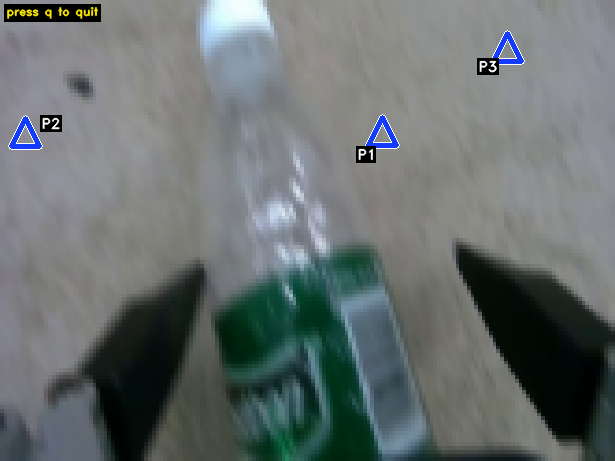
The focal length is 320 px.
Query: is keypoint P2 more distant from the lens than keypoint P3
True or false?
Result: False
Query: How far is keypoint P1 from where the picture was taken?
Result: 15.7 centimeters
